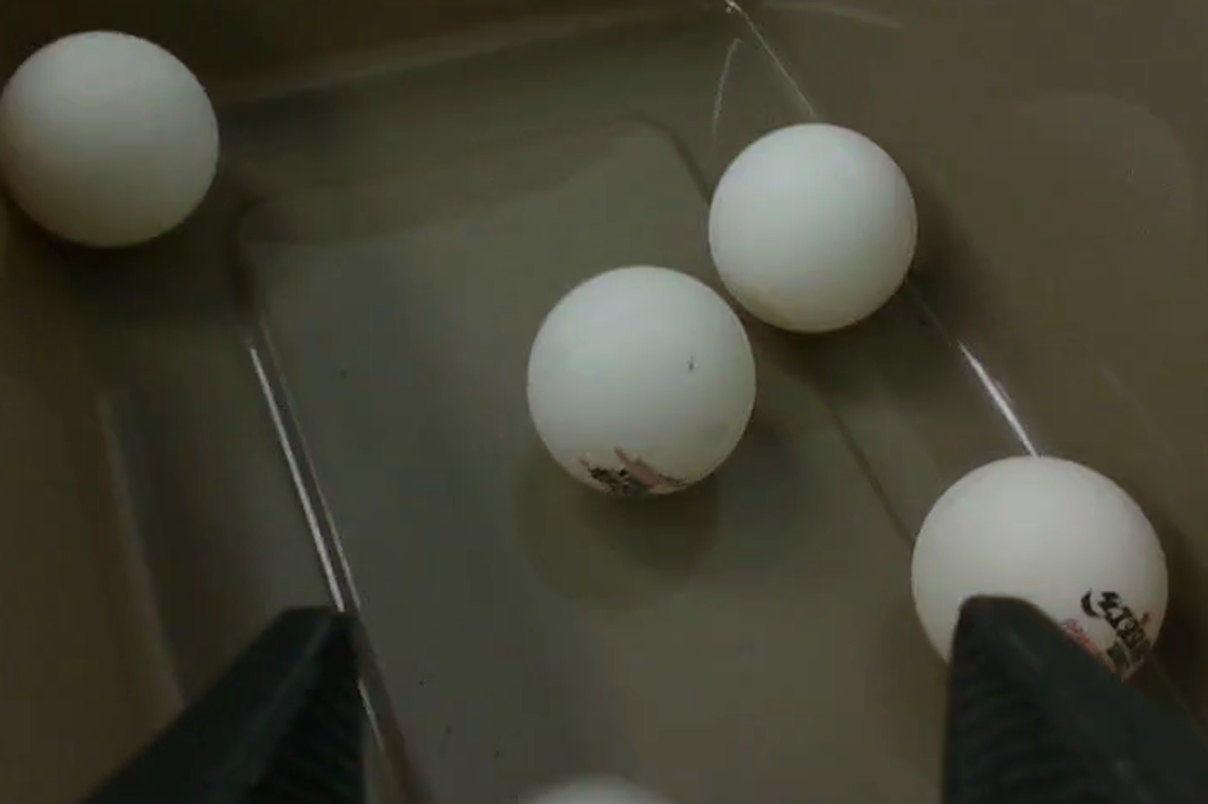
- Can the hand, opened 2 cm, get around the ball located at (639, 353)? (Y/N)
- N.
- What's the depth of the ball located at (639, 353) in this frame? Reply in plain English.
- The estimated depth of the ball located at (639, 353) from the camera is 10.5 in.
